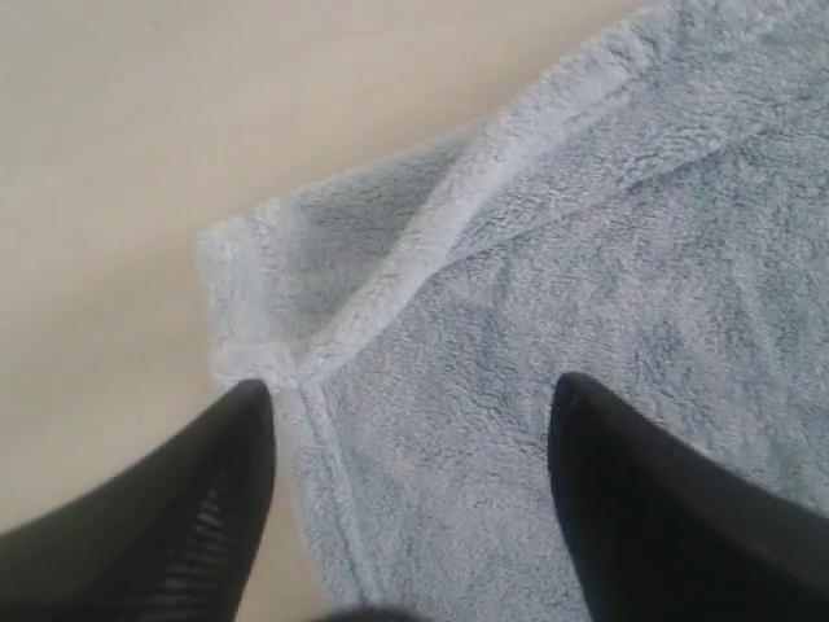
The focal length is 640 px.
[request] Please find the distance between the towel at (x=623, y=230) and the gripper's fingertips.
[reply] The fingertips are 5.2 inches from the towel.
